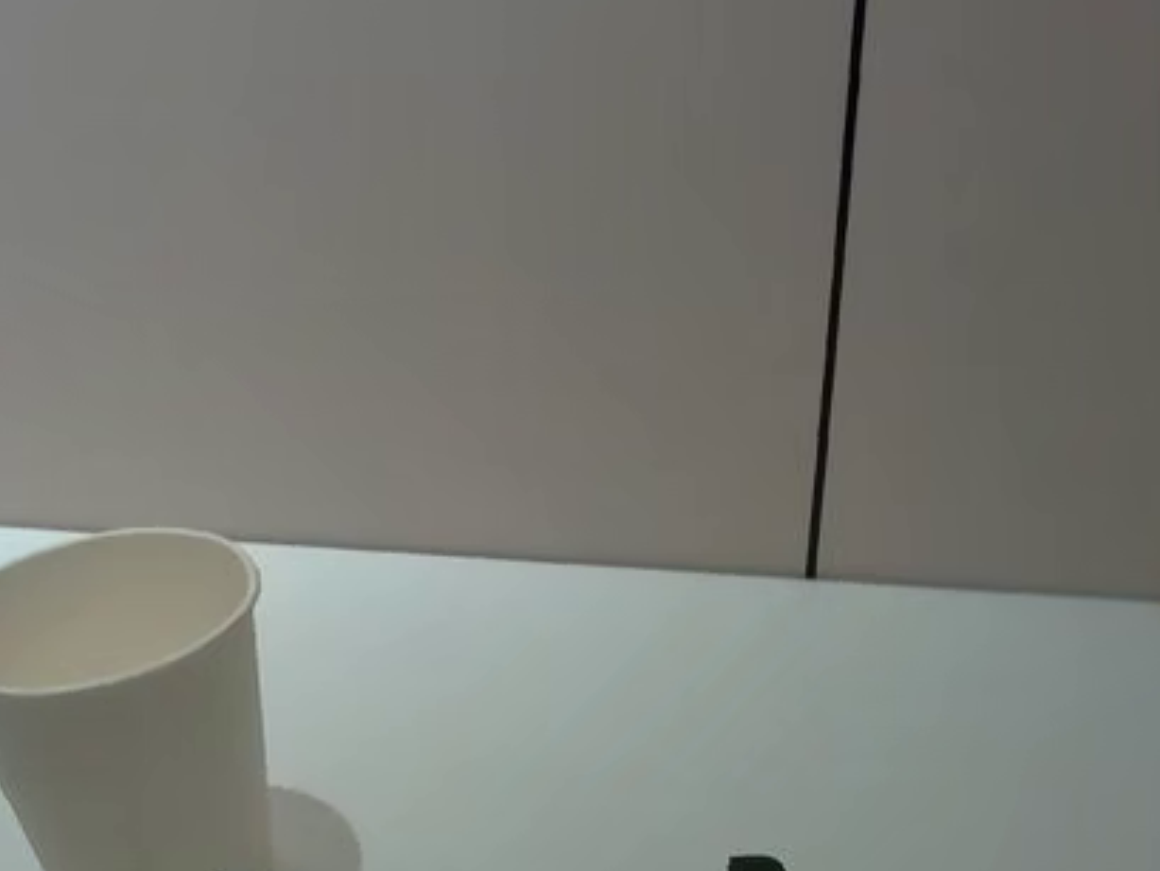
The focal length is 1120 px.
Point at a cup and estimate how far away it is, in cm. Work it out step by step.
Position in the image: (120, 792)
Endpoints: (15, 812), (257, 681)
Apparent size = √((257 − 15)² + (812 − 681)²) = 275 px
Physical size ≈ 7.4 cm
Distance from the camera = focal length × physical size ÷ apparent size = 1120 × 7.4 ÷ 275 = 30.1 cm
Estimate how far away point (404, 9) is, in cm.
43.3
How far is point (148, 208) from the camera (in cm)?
50.0
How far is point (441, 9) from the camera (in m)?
0.43
